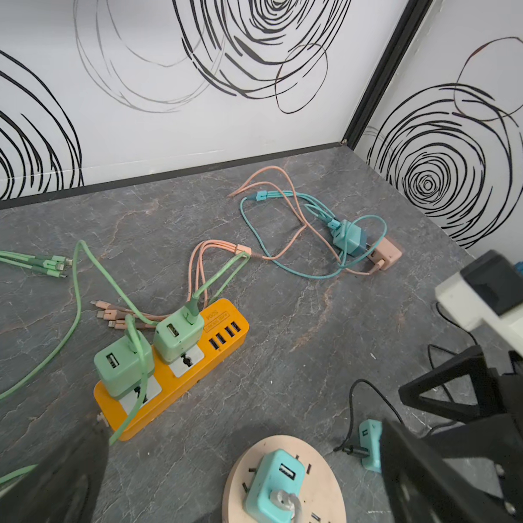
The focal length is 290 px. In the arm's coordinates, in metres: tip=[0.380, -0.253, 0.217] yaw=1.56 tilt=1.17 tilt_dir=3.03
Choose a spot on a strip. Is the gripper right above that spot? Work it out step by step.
Strip: at (210, 356)
Spot straight below the gripper: (186, 493)
Gap right in the picture ≈ 0.010 m
Gap up in the picture ≈ 0.104 m
Picture right, in the arm's axes = (cos(yaw), sin(yaw)) = (cos(1.56), sin(1.56)) = (0.011, 1.000)
Picture up, in the arm's axes = (-sin(yaw), cos(yaw)) = (-1.000, 0.011)
Move = gap right · picture right + gap up · picture up = 0.010 · (0.011, 1.000) + 0.104 · (-1.000, 0.011) = (-0.104, 0.011) m
Goal = tip + move = (0.380, -0.253) + (-0.104, 0.011) = (0.276, -0.242) m
Length of the move = √((-0.104)² + 0.011²) = 0.105 m
Lined up (within 0.02 m)? 0.105 ≥ 0.02, so no
